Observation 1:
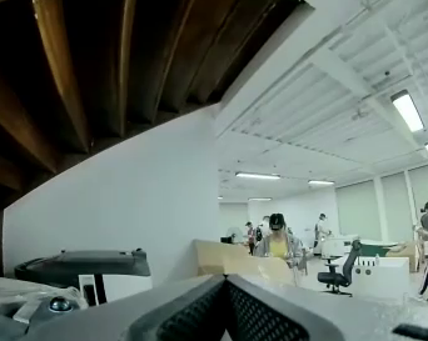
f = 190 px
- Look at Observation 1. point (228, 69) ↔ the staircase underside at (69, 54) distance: 1.26 m.
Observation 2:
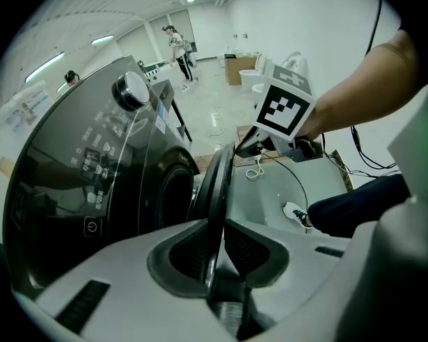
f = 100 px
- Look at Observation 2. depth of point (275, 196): 0.75 m.
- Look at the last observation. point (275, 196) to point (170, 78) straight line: 3.38 m.
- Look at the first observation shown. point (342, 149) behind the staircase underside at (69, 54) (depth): 2.73 m.
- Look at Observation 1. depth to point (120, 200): 1.34 m.
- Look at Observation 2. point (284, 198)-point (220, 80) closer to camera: Point (284, 198).
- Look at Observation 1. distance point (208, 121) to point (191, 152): 0.39 m.
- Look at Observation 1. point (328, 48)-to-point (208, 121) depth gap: 0.58 m.
